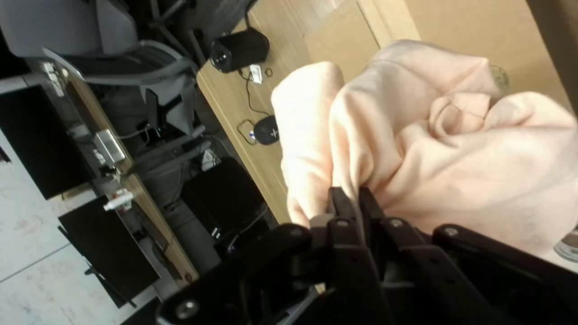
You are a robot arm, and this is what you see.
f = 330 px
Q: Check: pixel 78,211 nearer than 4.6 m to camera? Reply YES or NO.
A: YES
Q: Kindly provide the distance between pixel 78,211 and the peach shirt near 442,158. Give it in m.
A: About 3.03 m
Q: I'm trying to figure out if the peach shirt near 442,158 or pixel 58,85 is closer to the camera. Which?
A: The peach shirt near 442,158
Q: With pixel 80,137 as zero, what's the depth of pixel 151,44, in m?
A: About -0.76 m
